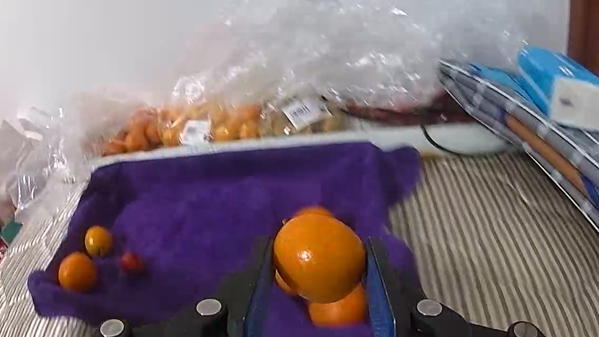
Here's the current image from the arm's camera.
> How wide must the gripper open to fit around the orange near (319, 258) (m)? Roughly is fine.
About 0.03 m
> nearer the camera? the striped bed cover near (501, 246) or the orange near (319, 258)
The orange
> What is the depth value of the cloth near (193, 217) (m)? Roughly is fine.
About 0.32 m
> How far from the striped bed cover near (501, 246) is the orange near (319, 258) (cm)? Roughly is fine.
About 22 cm
